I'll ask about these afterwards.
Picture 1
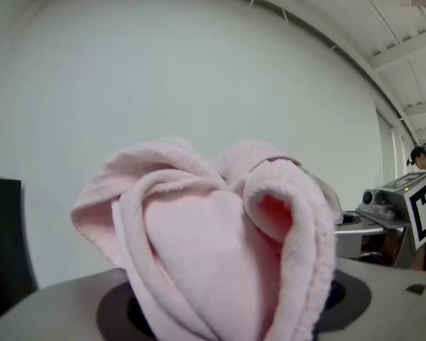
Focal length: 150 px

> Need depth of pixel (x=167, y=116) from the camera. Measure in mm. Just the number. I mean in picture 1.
652
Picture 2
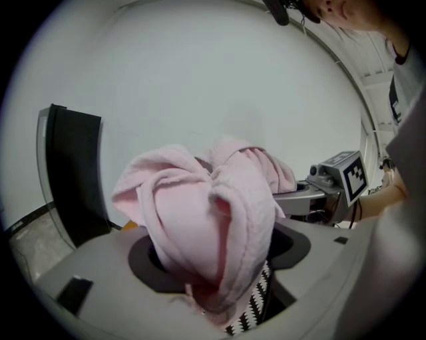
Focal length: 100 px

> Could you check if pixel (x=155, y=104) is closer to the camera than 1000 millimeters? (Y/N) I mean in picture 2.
Y
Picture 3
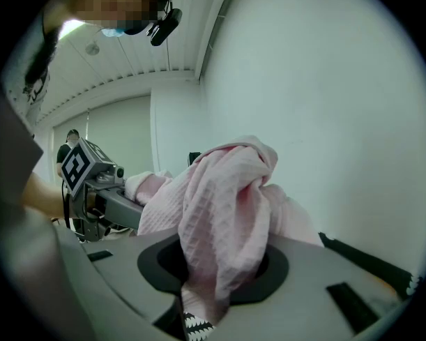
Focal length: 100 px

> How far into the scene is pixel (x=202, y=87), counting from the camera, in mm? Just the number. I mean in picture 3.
1642
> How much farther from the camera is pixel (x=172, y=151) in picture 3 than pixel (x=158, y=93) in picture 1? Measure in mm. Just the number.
1020
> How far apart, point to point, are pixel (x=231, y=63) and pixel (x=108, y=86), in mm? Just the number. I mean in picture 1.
657
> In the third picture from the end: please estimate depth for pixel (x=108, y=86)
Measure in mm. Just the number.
596
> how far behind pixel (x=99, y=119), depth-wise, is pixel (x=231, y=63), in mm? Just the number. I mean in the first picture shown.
196
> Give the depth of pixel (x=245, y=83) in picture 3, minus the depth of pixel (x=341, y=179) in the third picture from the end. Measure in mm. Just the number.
-278
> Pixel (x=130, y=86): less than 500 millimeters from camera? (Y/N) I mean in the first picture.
N
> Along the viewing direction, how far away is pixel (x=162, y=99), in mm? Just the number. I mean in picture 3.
1577
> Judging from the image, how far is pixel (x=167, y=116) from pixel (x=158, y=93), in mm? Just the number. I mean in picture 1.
132
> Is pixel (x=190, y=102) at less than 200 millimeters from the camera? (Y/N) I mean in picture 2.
N
